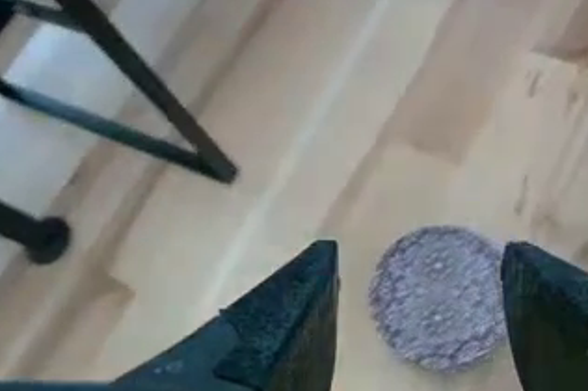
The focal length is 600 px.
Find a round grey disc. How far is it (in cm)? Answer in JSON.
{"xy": [434, 293], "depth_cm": 27.7}
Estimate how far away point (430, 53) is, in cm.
35.8
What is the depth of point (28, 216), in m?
0.335
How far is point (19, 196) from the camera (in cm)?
37.7
